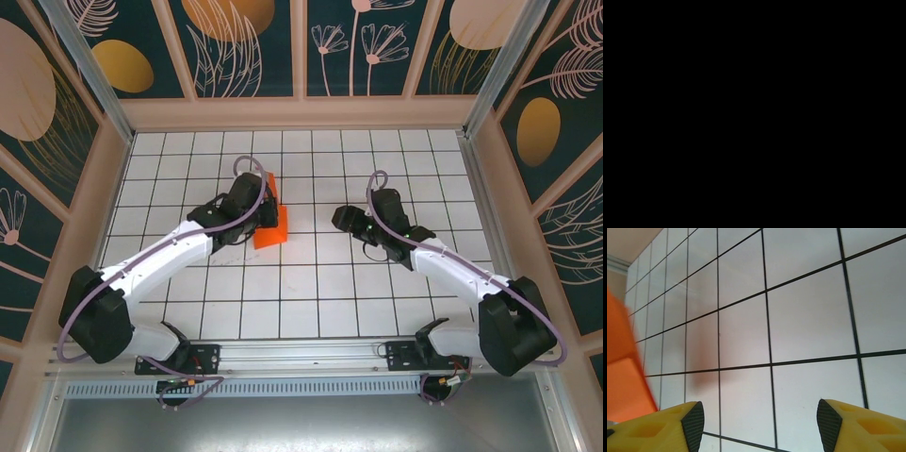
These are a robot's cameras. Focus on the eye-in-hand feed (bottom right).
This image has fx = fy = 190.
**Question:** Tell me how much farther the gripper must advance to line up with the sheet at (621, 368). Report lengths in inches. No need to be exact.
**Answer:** 3 in.

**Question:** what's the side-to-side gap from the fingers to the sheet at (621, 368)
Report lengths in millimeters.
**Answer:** Left: 141 mm.

